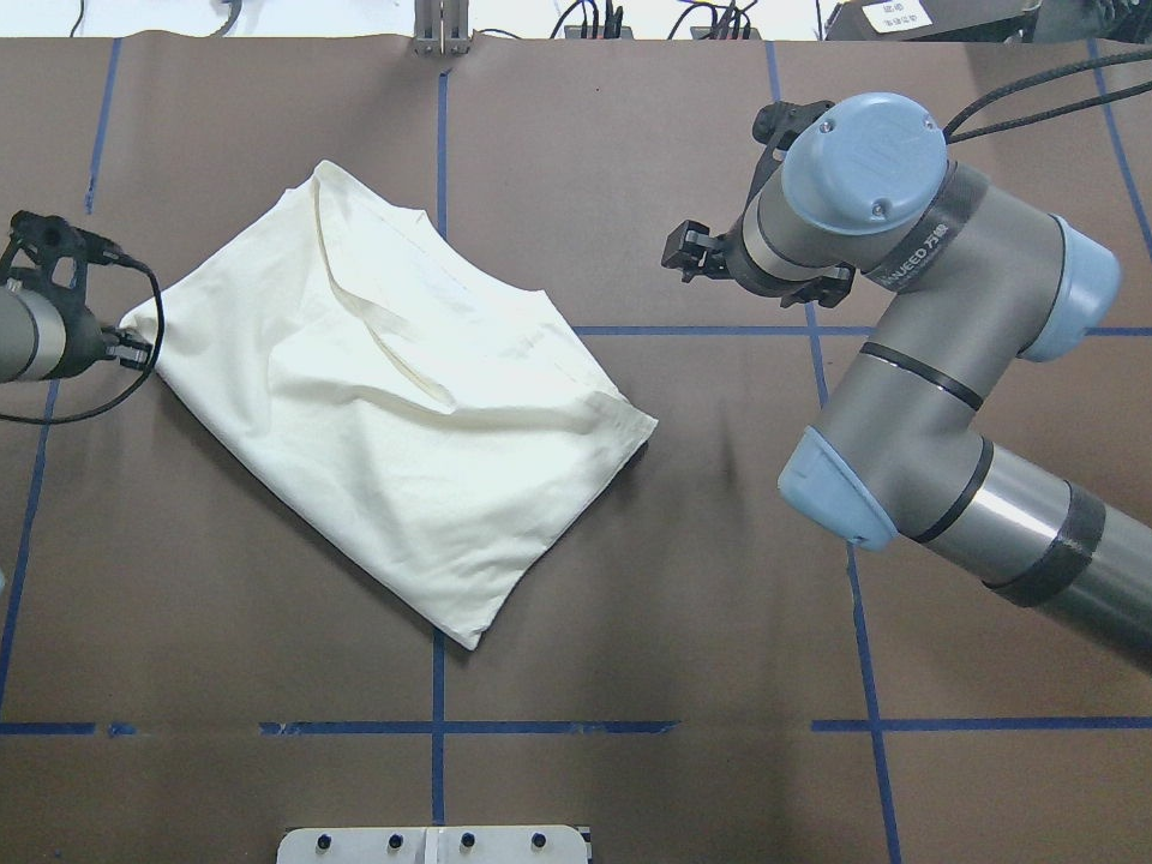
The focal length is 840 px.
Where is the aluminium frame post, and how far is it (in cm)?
(441, 27), 99.0 cm
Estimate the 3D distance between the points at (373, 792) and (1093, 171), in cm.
105.2
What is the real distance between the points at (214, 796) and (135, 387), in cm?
40.6
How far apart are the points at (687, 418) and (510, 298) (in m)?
0.224
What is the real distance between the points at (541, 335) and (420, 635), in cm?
33.4
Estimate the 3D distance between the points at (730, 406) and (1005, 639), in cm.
33.2
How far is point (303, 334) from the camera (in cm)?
88.4
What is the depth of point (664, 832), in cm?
72.9
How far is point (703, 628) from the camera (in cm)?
79.1
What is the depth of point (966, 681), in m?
0.778
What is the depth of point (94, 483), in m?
0.829
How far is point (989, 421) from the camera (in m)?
0.866
